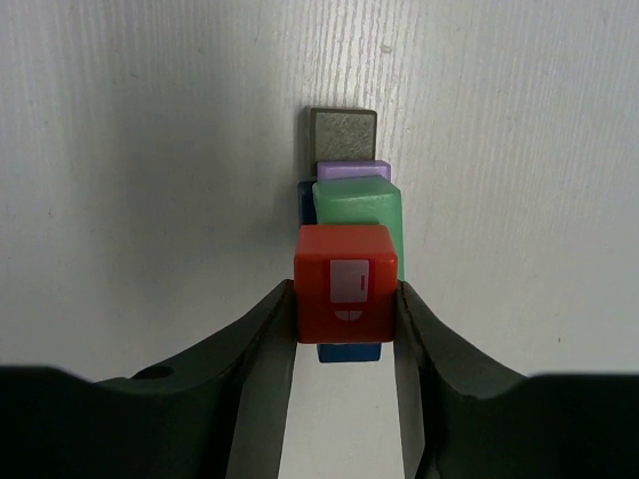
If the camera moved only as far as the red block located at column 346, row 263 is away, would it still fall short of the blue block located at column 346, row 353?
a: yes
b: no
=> a
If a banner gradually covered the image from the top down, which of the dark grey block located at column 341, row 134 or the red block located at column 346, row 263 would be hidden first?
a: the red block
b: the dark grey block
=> b
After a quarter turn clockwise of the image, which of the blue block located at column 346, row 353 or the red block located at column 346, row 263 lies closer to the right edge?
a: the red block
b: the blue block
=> a
